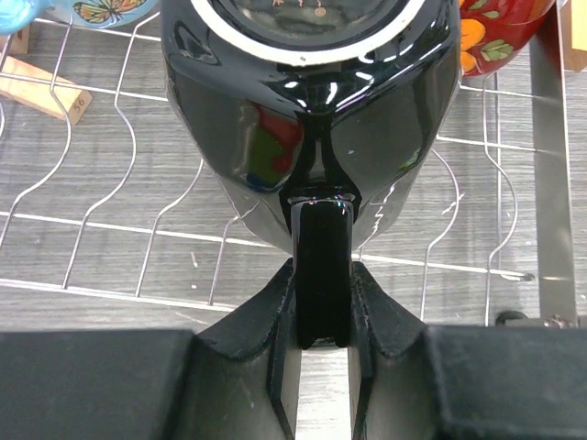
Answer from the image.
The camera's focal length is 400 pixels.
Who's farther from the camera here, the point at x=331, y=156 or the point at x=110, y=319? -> point at x=110, y=319
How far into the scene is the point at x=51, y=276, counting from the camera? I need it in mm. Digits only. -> 267
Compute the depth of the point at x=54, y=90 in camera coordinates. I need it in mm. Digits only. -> 285
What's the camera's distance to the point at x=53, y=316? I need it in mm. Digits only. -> 261
